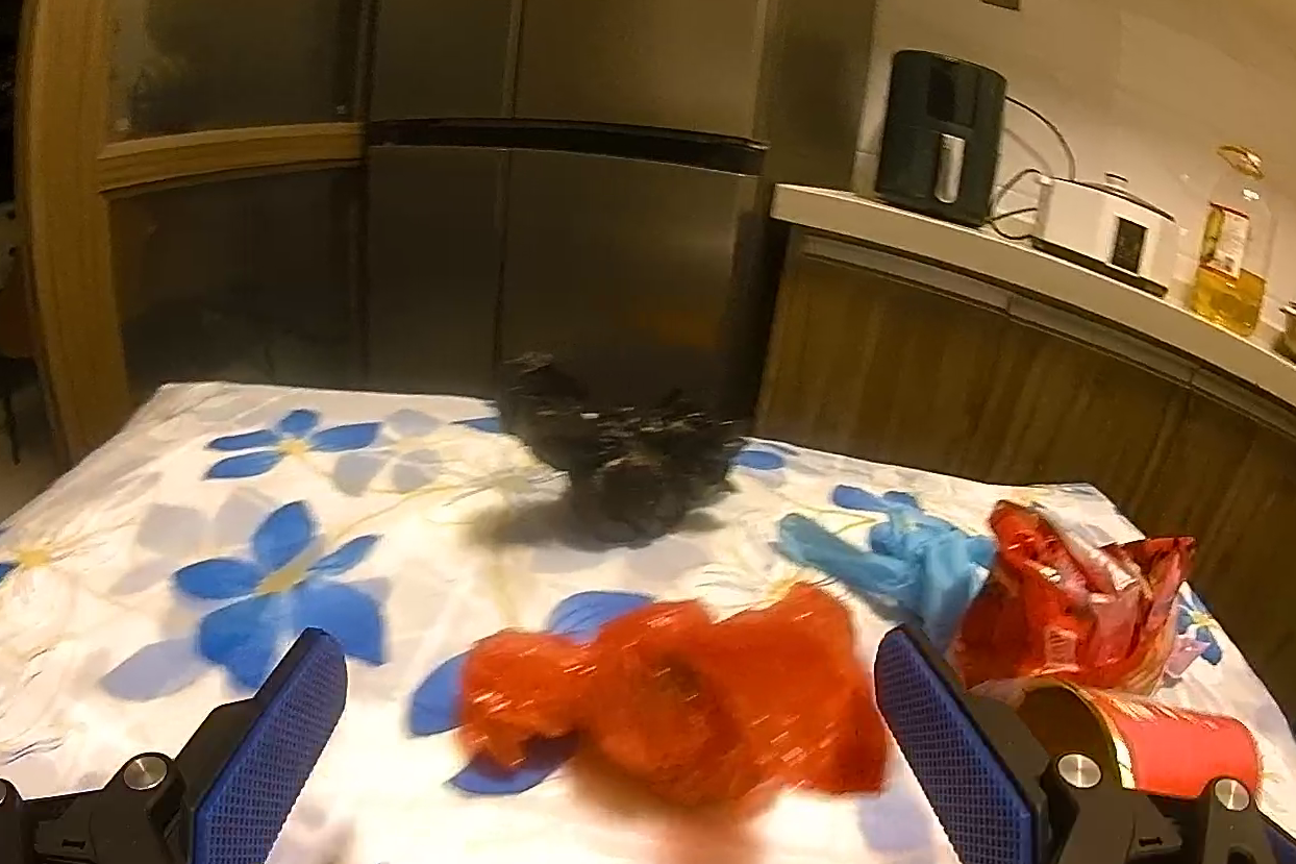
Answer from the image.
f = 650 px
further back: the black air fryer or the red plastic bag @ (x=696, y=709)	The black air fryer.
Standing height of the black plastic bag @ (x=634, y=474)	80 mm.
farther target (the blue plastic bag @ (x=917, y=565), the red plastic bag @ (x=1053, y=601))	The blue plastic bag.
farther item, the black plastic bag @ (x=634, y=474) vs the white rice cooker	The white rice cooker.
